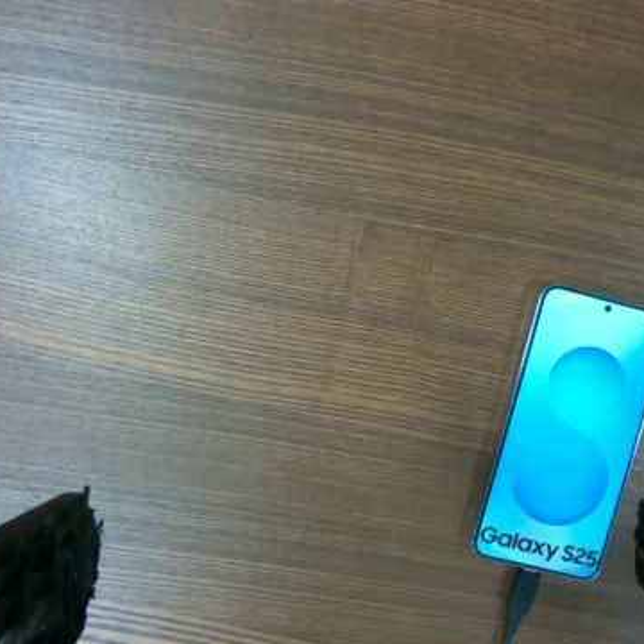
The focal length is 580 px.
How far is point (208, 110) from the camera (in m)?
0.29
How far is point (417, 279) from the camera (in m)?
0.30
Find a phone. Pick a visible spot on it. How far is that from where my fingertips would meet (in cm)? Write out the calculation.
Where the fingertips would meet: pixel (372, 529), depth ~ 9.5 cm
Phone: pixel (598, 338), depth ~ 29.7 cm
Forward = object depth - fingertip depth = 29.7 - 9.5 = 20.2 cm
Right of the fingertips ~ 11.4 cm
Down from the fingertips ~ -2.6 cm
Distance = sqrt(forward**2 + right**2 + down**2) = sqrt(20.2**2 + 11.4**2 + (-2.6)**2) = 23.3 cm
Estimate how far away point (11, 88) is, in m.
0.28
